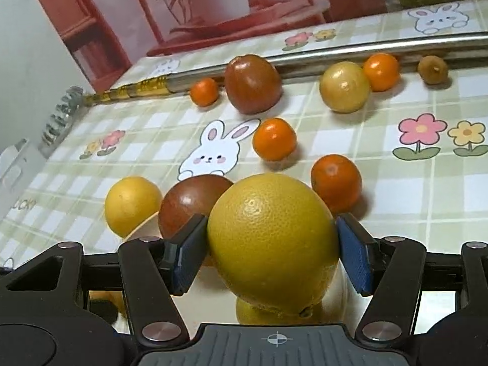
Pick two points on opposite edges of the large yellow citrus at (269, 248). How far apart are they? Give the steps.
Physical size ≈ 4.4 cm
Endpoints: (211, 254), (338, 243)
Size in the image = √((338 - 211)² + (254 - 243)²) = 127 px
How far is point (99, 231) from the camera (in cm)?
34.8
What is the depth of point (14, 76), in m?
1.224
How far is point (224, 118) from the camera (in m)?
0.423
